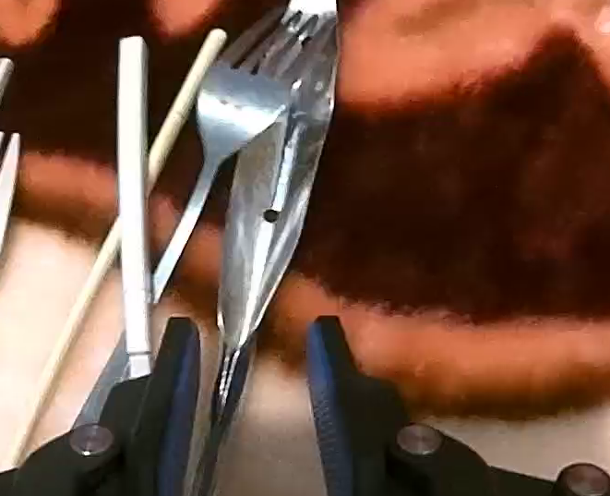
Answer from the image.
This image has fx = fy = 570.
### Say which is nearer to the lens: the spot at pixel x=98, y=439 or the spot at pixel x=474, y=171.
I'd say the spot at pixel x=98, y=439.

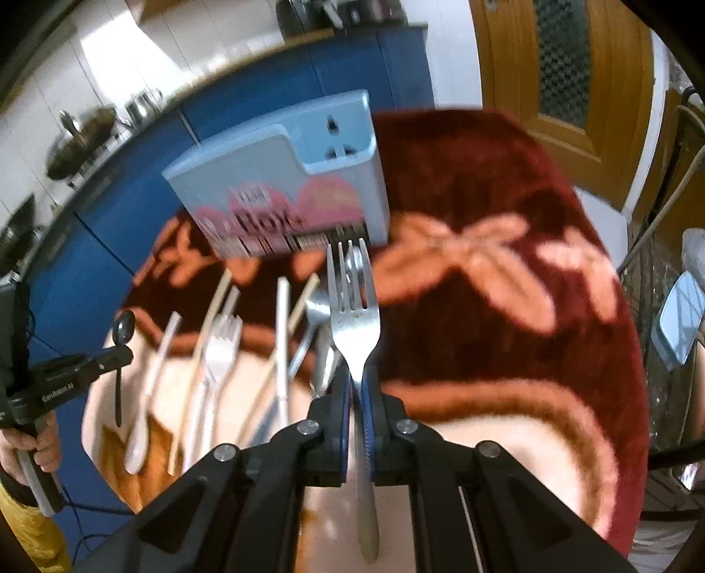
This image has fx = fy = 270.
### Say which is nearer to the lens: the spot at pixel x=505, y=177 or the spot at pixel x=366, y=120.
I'd say the spot at pixel x=366, y=120.

